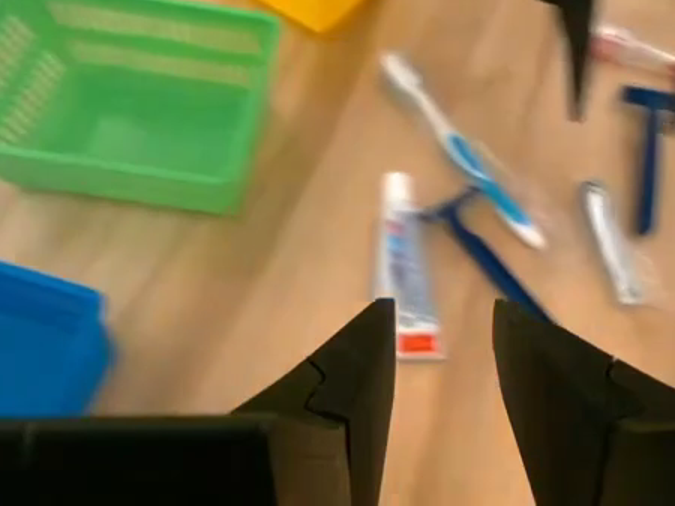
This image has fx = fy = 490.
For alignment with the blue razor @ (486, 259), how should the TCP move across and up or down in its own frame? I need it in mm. In the end effector's frame, pointing the fingers straight at the blue razor @ (486, 259) calls for a shift of 36 millimetres right and 48 millimetres down.
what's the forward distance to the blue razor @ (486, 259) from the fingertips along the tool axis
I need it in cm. Around 15.7 centimetres forward.
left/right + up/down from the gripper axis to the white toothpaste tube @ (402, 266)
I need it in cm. The sideways and vertical offset from the gripper's axis to the white toothpaste tube @ (402, 266) is 1.1 centimetres left and 4.5 centimetres down.
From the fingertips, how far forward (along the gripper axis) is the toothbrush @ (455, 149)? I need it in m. 0.205 metres along the approach axis.
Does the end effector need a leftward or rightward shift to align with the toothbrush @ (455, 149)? Right, no doubt.
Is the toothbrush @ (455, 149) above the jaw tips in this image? Yes.
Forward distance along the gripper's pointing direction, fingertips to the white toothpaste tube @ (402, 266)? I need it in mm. Looks like 141 millimetres.
